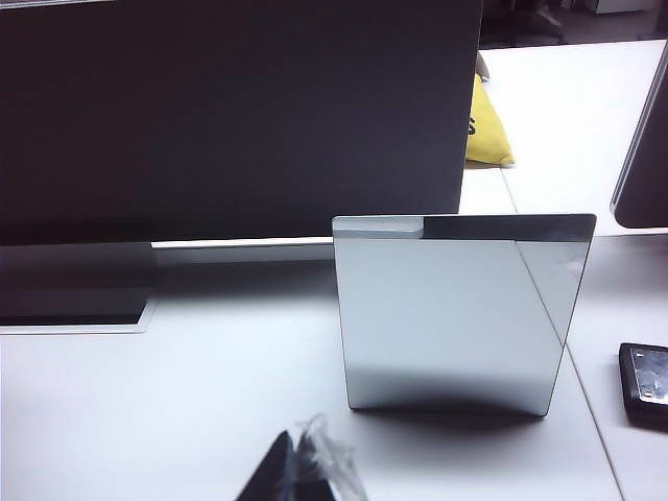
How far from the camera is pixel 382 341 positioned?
44.1 centimetres

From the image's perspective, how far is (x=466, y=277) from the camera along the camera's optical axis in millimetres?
389

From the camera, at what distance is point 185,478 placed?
0.463m

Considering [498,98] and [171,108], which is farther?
[498,98]

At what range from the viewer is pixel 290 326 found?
0.597m

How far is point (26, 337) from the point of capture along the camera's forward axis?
2.016 feet

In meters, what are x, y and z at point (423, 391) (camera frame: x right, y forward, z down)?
(0.084, 0.477, 0.143)

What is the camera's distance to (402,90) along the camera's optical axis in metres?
0.533

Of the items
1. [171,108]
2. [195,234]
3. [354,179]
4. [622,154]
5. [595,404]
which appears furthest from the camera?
[622,154]

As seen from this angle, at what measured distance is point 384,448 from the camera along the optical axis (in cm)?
47.0

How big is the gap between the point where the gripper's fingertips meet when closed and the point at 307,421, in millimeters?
427

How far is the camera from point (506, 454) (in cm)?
45.6

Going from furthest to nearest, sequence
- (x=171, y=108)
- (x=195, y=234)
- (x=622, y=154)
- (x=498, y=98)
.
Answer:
(x=498, y=98)
(x=622, y=154)
(x=195, y=234)
(x=171, y=108)

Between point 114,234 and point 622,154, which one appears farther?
point 622,154

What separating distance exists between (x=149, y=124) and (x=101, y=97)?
0.191 ft

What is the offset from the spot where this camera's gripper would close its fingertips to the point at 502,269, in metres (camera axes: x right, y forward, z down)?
(0.139, 0.286, -0.020)

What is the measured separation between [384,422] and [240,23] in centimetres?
44.0

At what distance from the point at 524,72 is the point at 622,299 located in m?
0.703

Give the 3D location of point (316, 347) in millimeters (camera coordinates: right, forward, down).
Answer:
(-28, 569, 118)

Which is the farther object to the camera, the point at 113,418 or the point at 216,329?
the point at 216,329

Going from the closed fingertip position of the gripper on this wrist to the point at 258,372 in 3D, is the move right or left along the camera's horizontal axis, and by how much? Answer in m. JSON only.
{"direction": "left", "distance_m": 0.085}

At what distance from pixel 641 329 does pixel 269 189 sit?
48.1cm

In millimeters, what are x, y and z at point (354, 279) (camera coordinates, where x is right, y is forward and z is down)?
(12, 400, 26)

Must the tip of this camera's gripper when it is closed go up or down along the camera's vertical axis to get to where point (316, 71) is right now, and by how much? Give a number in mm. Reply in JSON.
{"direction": "up", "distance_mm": 233}

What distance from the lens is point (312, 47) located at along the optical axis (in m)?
0.508

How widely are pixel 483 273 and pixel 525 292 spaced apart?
1.58 inches

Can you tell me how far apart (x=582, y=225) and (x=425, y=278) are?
0.124 metres
